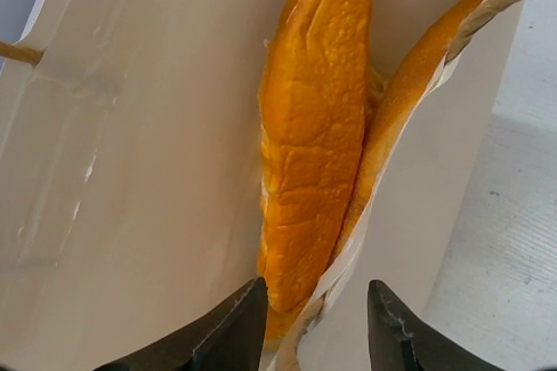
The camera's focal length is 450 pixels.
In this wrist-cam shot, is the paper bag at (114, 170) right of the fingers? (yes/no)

No

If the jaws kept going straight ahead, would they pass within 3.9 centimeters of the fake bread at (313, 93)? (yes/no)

Yes

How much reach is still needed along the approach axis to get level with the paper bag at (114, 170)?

About 7 centimeters

